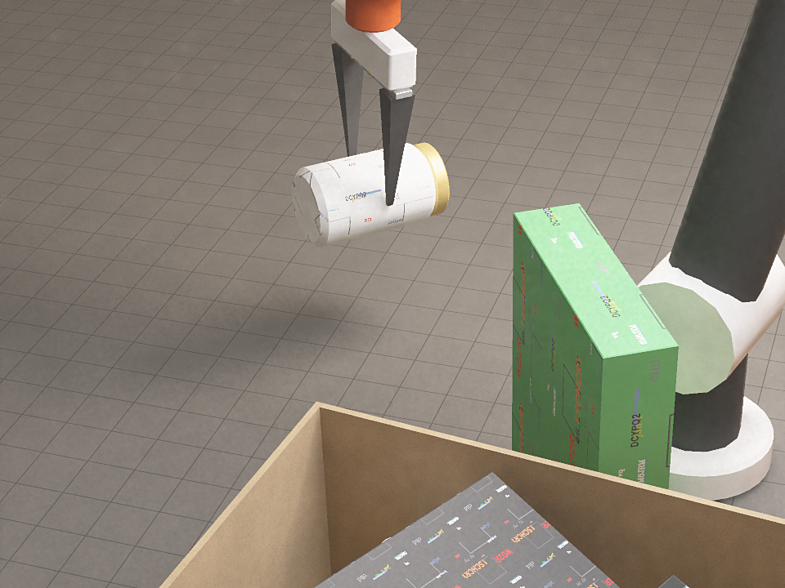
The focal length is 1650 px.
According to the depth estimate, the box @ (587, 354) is 1.16 meters from the camera.
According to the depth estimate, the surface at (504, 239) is 1.84 meters from the camera.
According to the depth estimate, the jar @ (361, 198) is 1.53 meters from the camera.
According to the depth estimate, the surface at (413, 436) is 1.19 meters from the camera.
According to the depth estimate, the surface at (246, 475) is 1.50 meters from the camera.
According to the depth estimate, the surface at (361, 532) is 1.26 meters from the camera.
